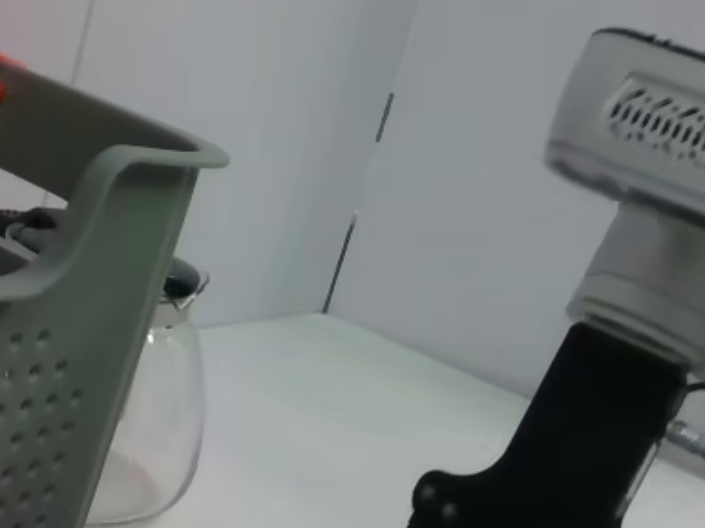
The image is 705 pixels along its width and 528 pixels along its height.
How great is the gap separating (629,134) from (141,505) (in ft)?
0.989

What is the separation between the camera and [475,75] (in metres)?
0.978

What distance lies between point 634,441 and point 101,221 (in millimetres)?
182

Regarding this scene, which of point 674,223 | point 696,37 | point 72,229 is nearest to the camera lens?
point 72,229

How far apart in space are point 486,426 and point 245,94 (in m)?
0.305

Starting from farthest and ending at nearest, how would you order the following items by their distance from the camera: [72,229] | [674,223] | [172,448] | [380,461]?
[380,461] > [172,448] > [674,223] > [72,229]

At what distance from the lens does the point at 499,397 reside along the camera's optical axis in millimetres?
930

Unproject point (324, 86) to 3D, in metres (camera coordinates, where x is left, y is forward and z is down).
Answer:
(0.023, 0.900, -0.142)

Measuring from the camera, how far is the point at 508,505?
36.9cm

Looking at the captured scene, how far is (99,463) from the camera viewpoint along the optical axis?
0.351m

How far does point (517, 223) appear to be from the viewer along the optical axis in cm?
96.2

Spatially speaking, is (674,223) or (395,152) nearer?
(674,223)

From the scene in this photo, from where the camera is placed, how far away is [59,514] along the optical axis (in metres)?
0.338

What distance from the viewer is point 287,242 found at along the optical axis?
0.932 meters

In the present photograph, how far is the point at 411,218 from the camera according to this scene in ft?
3.280

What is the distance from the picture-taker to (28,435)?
30.9cm

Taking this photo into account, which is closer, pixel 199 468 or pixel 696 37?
pixel 199 468

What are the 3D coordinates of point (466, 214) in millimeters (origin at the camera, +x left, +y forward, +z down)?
(-100, 980, -43)

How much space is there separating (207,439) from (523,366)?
391 millimetres

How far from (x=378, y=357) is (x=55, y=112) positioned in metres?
0.566

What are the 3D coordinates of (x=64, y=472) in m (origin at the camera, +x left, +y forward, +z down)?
(0.086, 0.332, 0.063)

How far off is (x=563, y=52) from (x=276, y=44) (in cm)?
26.5

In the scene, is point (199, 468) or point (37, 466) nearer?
point (37, 466)
